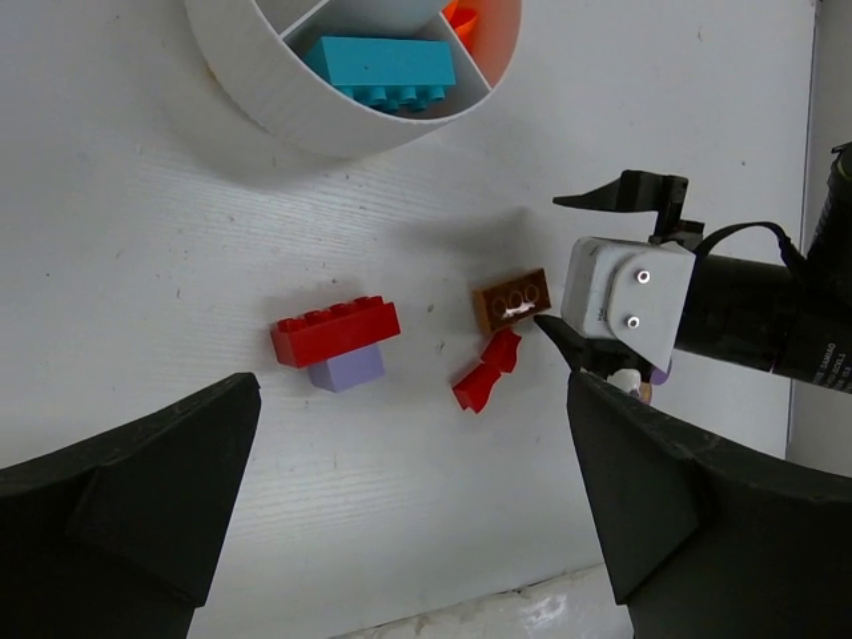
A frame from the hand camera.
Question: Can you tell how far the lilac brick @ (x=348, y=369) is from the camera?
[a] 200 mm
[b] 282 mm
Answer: [b]

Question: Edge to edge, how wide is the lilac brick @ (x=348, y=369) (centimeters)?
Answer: 1.8 cm

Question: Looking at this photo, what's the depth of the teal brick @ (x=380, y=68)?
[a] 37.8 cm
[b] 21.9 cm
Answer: [b]

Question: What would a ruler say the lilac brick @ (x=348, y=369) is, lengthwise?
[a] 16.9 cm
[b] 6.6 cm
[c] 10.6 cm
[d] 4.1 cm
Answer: [d]

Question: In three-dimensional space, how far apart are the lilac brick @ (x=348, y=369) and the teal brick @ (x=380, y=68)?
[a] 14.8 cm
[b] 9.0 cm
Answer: [a]

